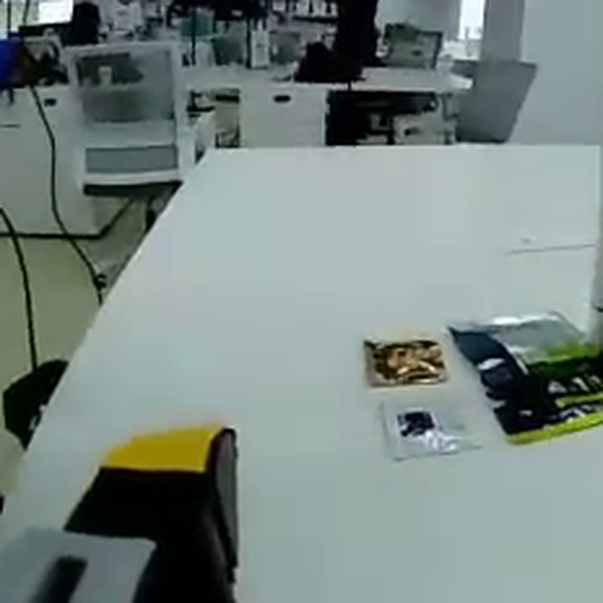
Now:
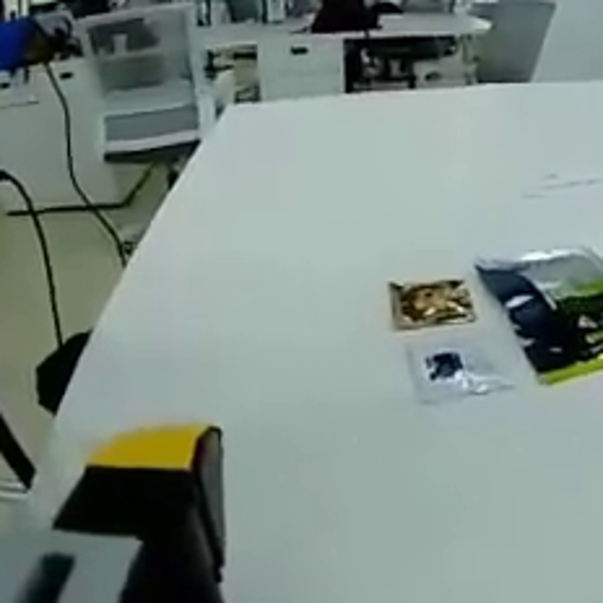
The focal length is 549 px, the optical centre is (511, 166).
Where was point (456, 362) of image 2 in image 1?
[427, 421]
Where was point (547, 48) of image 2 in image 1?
[526, 109]
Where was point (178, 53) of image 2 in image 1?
[161, 90]
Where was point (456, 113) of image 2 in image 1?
[433, 171]
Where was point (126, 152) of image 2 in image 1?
[105, 185]
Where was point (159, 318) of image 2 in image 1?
[135, 359]
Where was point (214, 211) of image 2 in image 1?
[192, 257]
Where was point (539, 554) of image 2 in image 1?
out of view
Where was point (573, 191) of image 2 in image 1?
[547, 255]
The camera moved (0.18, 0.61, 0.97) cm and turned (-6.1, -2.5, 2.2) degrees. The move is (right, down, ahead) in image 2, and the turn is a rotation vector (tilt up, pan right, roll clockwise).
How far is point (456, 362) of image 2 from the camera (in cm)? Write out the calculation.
Match in image 1: (427, 421)
Lens distortion: too large to triangulate
Depth by eye ≈ 34.9 cm
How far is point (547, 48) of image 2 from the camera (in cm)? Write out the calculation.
Match in image 1: (526, 109)
Lens distortion: small
Without the rotation = (526, 109) rotated by (6.1, 2.5, -2.2) degrees = (547, 48)
Disparity in x = 547 - 547 = 0 px, too small to triangulate
Depth by eye ≈ 307.2 cm
